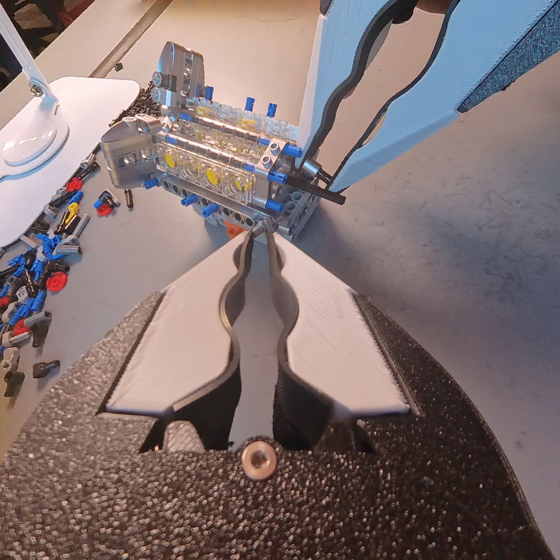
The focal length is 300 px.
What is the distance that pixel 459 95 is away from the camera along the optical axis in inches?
4.54

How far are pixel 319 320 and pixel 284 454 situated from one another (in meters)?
0.04

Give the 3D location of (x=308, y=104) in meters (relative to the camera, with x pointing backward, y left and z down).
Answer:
(-0.141, -0.013, -0.084)

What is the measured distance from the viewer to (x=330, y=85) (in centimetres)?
13.0

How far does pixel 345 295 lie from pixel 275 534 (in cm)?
6.5

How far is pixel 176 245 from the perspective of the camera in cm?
21.8

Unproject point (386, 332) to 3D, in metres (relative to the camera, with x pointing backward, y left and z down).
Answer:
(-0.086, -0.029, 0.014)

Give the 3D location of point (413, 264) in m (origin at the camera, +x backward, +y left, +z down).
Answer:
(-0.179, -0.076, -0.010)

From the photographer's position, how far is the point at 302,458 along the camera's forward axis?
54 millimetres

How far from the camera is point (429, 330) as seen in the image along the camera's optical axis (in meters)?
0.16

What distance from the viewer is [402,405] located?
6.8 centimetres

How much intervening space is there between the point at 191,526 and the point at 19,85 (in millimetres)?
576

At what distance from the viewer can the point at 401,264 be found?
0.591 feet

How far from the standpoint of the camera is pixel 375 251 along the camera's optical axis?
0.611 ft

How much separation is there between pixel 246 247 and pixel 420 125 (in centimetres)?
8.7

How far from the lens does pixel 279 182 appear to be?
0.484 ft

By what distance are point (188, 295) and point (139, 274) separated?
0.14 m
